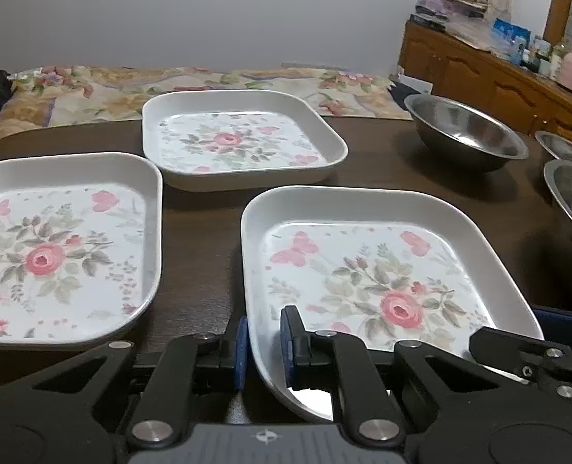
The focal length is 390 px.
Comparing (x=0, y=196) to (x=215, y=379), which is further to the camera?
(x=0, y=196)

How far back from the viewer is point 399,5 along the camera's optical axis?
75.75 inches

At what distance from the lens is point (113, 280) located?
179 millimetres

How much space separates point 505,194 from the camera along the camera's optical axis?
31.6 centimetres

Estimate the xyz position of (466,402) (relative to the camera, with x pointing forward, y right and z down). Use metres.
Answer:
(0.066, 0.037, 0.034)

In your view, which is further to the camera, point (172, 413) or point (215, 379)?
point (215, 379)

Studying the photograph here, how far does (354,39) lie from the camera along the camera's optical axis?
2016 millimetres

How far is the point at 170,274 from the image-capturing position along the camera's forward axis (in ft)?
0.619

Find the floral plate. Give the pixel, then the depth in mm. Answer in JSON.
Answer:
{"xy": [374, 264], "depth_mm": 201}

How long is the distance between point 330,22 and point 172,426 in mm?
2234

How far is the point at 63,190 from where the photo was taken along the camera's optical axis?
227 mm

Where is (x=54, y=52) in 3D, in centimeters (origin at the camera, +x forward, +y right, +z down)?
(159.1, -120.5, -95.2)

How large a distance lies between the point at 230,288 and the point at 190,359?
96 millimetres

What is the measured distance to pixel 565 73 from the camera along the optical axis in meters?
1.255

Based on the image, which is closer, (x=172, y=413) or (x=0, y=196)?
(x=172, y=413)

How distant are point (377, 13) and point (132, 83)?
153.8 cm

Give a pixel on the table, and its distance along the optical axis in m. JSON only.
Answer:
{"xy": [208, 233], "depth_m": 0.218}

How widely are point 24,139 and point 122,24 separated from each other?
5.803ft

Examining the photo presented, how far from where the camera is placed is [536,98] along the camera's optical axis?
1.230m
